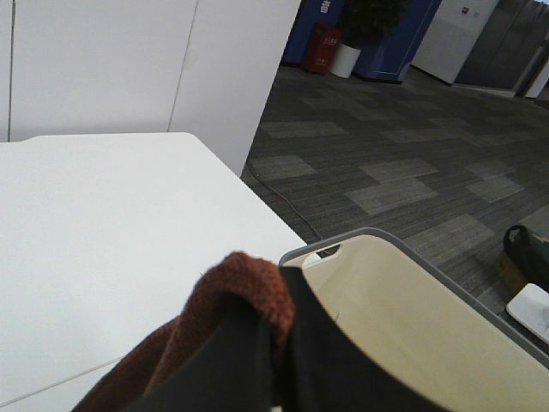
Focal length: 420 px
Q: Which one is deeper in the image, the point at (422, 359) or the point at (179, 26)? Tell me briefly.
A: The point at (179, 26), I'd say.
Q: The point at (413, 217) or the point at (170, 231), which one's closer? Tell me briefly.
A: The point at (170, 231) sits closer.
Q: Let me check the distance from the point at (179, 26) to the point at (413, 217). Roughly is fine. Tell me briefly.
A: Roughly 2.37 m in a straight line.
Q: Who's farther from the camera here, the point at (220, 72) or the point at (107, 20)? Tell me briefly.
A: The point at (220, 72) is the more distant one.
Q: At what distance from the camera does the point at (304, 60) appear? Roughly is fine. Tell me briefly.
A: Around 5.58 m.
